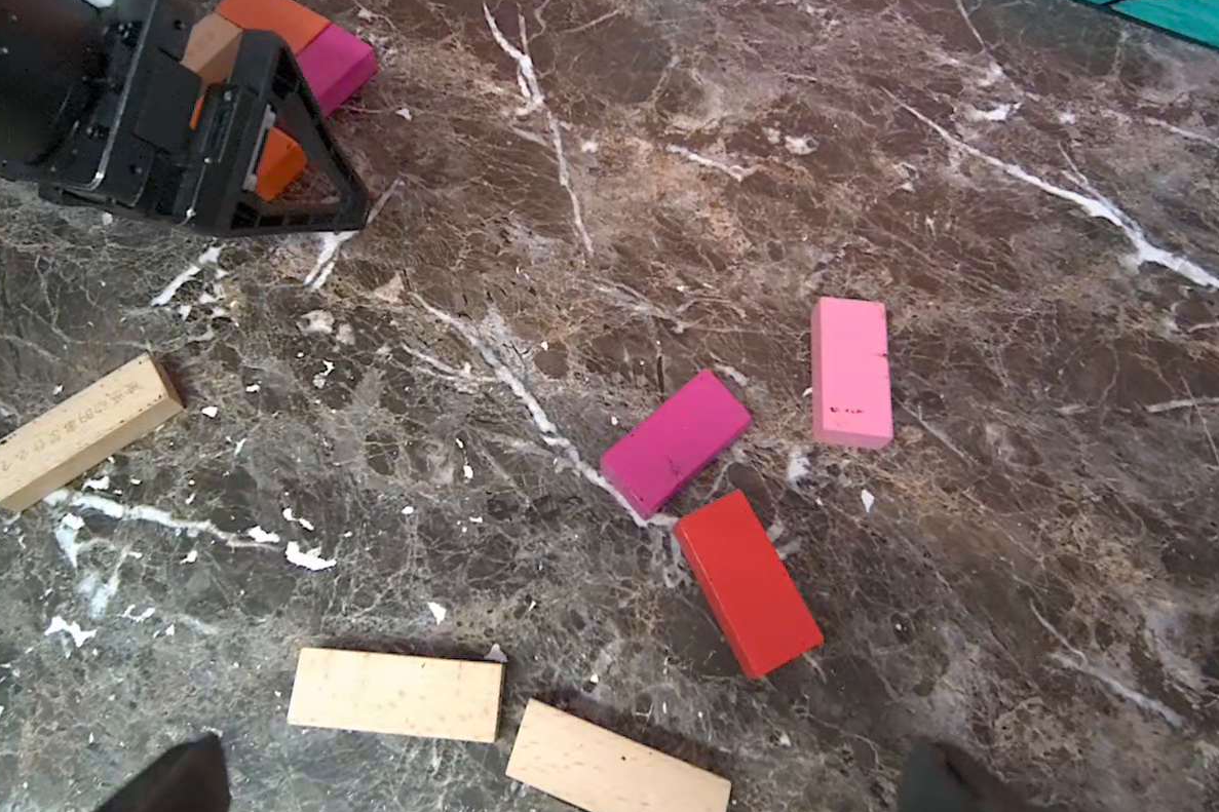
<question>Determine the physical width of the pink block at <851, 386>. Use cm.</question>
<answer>3.4</answer>
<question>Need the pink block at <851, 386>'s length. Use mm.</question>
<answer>64</answer>
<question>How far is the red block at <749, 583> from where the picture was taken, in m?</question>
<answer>0.264</answer>
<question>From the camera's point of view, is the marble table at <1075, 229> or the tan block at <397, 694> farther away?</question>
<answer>marble table</answer>
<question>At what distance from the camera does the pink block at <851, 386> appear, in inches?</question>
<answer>11.6</answer>
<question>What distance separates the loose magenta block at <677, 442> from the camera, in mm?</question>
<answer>286</answer>
